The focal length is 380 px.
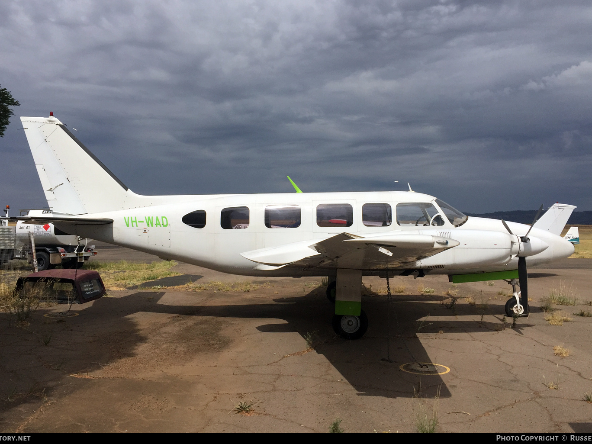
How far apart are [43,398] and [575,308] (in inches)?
461

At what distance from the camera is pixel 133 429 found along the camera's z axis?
4212 millimetres

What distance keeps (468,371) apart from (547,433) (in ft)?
6.25

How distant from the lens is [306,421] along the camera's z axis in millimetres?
4409

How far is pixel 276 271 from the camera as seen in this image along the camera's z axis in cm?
913

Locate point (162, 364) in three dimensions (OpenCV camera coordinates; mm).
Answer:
(-2228, 2368, 6399)

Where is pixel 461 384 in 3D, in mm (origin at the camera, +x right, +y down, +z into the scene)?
(2347, 2307, 5443)

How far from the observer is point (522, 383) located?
18.0 ft

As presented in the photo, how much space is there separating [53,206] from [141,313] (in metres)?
3.74

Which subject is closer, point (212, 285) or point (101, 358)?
point (101, 358)

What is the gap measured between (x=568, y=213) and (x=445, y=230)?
11.3 metres

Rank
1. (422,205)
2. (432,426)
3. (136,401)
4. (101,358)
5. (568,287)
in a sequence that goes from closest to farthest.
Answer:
(432,426), (136,401), (101,358), (422,205), (568,287)

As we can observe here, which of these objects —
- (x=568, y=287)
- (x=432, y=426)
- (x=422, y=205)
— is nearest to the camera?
(x=432, y=426)

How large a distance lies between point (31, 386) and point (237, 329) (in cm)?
395

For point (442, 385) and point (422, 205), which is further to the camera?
point (422, 205)

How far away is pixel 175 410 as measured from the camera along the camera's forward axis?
4.69m

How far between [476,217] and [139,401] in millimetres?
8637

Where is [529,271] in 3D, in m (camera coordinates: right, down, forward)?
(10.72, 2.30, 17.68)

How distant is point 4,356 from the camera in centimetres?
655

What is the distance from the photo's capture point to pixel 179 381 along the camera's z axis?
566 centimetres

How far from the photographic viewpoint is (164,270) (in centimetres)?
1835

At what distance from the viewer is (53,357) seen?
6619 mm
